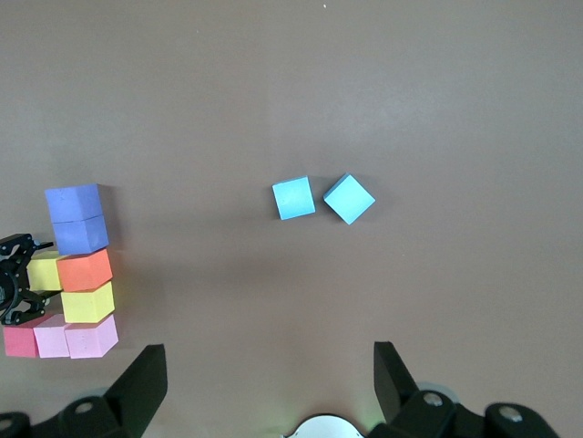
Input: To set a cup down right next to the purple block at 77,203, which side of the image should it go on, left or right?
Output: left
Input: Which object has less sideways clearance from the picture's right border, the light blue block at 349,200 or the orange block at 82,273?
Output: the light blue block
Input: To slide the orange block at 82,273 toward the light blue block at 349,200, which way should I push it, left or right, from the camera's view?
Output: right
